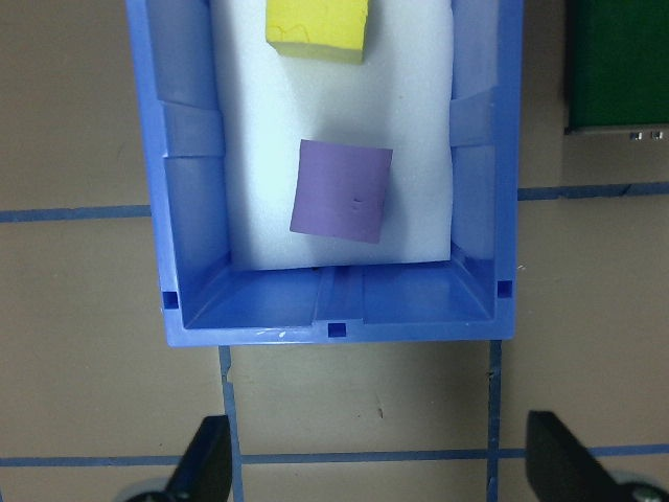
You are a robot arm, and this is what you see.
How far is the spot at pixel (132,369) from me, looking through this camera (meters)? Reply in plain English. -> In camera coordinates, the spot at pixel (132,369) has a depth of 0.444 meters.
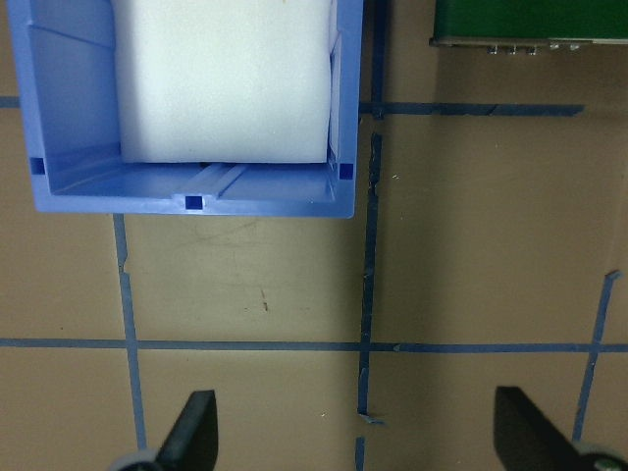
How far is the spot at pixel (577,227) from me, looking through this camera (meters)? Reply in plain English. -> In camera coordinates, the spot at pixel (577,227) has a depth of 0.431 meters.
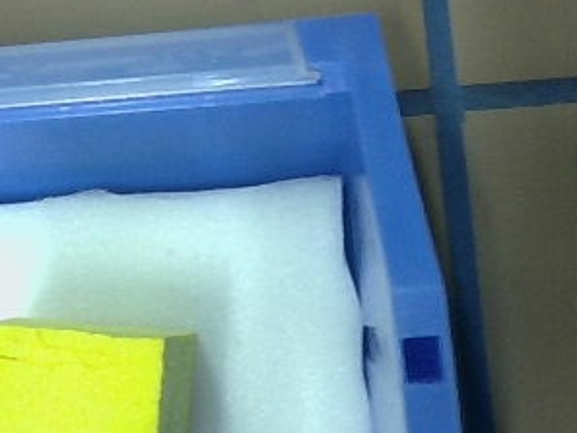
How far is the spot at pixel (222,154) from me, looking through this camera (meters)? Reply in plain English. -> In camera coordinates, the spot at pixel (222,154) has a depth of 0.299 meters.
